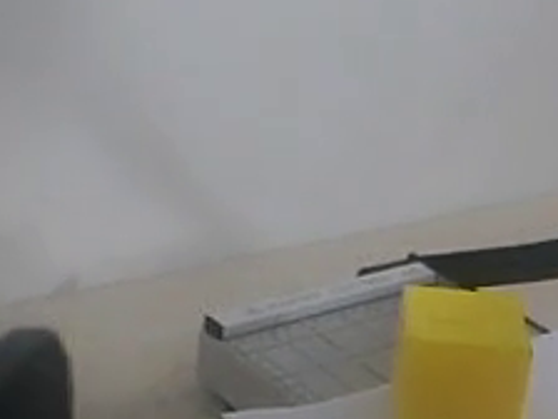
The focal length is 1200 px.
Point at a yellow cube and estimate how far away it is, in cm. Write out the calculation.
Position in the image: (459, 377)
Endpoints: (394, 366), (528, 378)
Size in pixels = √((528 - 394)² + (378 - 366)²) = 135 px
Real size ≈ 6.5 cm
Depth = focal length × real size / size in pixels = 1200 × 6.5 / 135 = 57.8 cm
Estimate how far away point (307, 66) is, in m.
0.84
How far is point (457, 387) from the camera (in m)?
0.58
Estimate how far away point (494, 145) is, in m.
0.99
